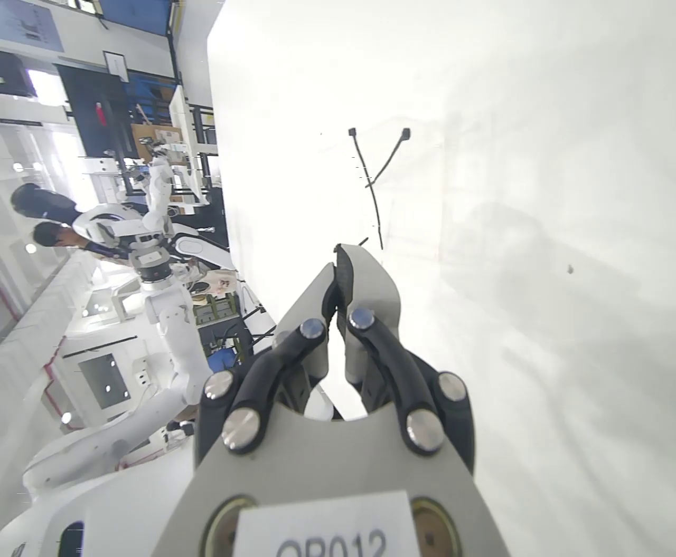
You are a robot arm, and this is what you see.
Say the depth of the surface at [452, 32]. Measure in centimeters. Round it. 12
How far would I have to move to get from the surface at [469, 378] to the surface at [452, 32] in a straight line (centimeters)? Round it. 20
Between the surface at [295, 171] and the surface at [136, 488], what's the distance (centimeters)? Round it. 61
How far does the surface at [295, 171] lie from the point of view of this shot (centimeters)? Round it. 31
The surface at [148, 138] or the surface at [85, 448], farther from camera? surface at [148, 138]
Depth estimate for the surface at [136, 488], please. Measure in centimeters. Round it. 41
